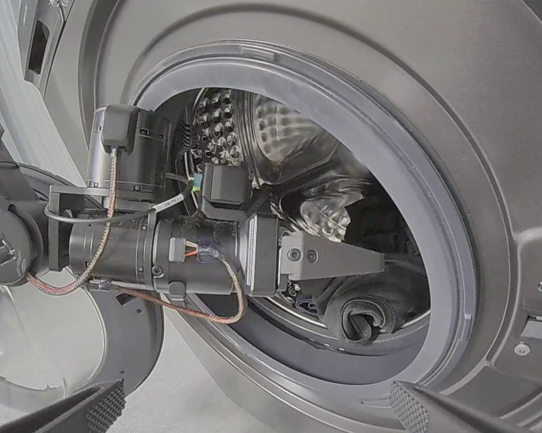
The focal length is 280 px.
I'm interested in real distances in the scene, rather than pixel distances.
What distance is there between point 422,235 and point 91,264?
0.602 ft

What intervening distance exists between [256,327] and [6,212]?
0.973ft

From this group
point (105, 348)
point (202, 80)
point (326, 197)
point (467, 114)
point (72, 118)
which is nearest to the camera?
point (467, 114)

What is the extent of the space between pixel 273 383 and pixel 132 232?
0.948 ft

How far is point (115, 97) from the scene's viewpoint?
221 mm

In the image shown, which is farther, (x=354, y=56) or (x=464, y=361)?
(x=464, y=361)

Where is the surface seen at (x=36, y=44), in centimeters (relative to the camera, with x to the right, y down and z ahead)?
(-25.3, -19.9, 22.7)

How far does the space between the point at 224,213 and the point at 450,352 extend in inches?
6.28

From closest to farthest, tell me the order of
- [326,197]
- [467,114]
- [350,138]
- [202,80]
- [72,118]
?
[467,114]
[350,138]
[202,80]
[72,118]
[326,197]

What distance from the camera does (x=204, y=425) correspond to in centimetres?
54.7

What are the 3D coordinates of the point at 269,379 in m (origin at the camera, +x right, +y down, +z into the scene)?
(0.001, 0.217, 0.343)

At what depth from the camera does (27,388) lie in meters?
0.33

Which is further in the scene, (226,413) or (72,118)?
(226,413)

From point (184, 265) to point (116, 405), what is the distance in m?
0.10

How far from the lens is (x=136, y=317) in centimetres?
34.8

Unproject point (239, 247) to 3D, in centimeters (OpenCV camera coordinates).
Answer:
(-2.0, 2.0, 17.8)

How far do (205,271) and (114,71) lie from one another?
7.08 inches

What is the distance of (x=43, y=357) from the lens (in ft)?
1.08

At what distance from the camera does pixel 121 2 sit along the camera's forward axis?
0.492 ft

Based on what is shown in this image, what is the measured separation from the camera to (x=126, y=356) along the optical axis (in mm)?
362

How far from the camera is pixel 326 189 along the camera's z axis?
1.679 feet

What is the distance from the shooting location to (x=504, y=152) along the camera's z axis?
8.5 cm

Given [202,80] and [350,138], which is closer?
[350,138]
